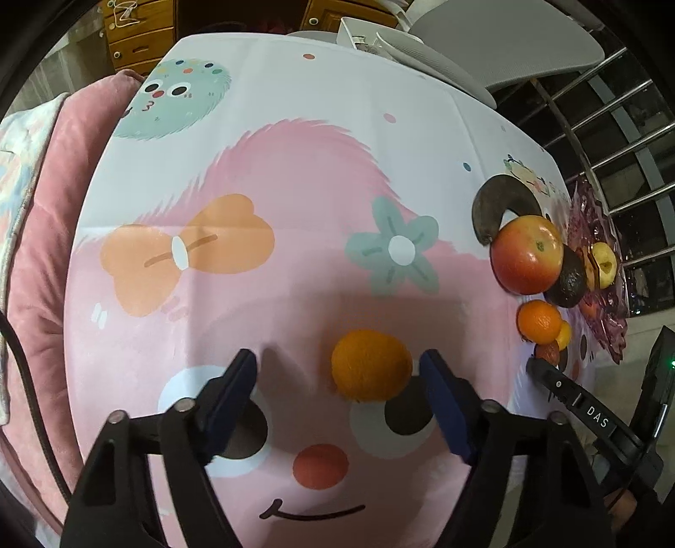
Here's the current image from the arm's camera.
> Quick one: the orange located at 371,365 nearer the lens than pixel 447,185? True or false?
True.
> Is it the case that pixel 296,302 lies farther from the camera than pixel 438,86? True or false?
False.
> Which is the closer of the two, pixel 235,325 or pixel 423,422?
pixel 235,325
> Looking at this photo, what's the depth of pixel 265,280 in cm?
14
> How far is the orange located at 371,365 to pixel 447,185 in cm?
17
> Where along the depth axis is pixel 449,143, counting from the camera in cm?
21
